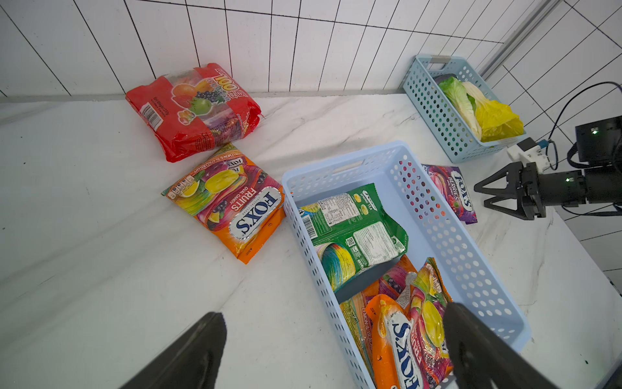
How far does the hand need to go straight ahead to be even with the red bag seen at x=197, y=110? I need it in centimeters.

30.6cm.

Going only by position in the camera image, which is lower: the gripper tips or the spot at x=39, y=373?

In the camera image, the spot at x=39, y=373 appears lower than the gripper tips.

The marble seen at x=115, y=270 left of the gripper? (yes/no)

yes

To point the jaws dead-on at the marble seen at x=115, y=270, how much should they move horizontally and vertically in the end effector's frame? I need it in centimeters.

Shift 25.9cm left and 11.6cm down.

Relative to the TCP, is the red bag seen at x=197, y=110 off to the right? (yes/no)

no

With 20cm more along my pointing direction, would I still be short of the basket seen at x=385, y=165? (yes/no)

yes

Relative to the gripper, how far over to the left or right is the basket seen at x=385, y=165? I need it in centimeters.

About 13.6cm right.

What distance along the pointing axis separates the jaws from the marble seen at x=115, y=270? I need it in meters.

0.144m ahead.

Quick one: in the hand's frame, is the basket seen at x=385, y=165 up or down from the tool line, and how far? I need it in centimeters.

Move the gripper 6.4cm down.

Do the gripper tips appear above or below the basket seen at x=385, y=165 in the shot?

The gripper tips appear below the basket seen at x=385, y=165 in the shot.

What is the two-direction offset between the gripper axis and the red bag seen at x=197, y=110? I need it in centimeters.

Move the gripper 19.5cm left and 4.4cm up.

